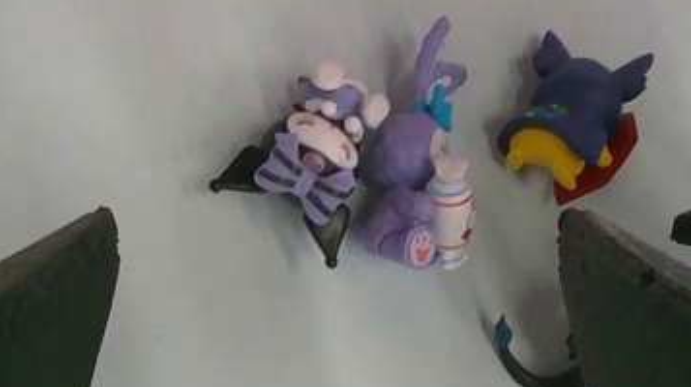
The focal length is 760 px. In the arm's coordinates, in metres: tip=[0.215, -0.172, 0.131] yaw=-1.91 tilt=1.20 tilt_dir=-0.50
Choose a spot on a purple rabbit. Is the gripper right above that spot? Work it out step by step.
Purple rabbit: pixel (420, 223)
Going straight down, the gripper lands at: (209, 289)
Error right in the image ≈ 0.065 m
Error up in the image ≈ 0.021 m
Image right, in the arm's axes = (cos(yaw), sin(yaw)) = (cos(-1.91), sin(-1.91)) = (-0.333, -0.943)
Image up, in the arm's axes = (-sin(yaw), cos(yaw)) = (0.943, -0.333)
Move = error right * image right + error up * image up = 0.065 * (-0.333, -0.943) + 0.021 * (0.943, -0.333) = (-0.002, -0.068) m
Target = tip + move = (0.215, -0.172) + (-0.002, -0.068) = (0.213, -0.240) m
Distance to move = sqrt((-0.002)^2 + (-0.068)^2) = 0.068 m
Lined up (within 0.02 m)? 0.068 >= 0.02, so no
